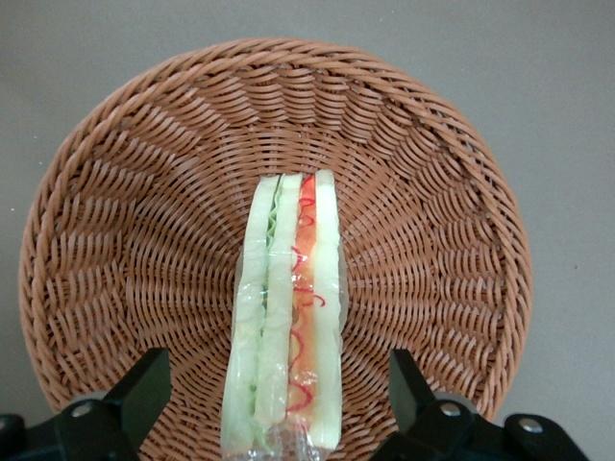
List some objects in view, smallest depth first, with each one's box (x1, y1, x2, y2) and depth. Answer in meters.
1. wrapped sandwich: [221, 170, 347, 461], 0.148 m
2. brown wicker basket: [20, 39, 531, 460], 0.250 m

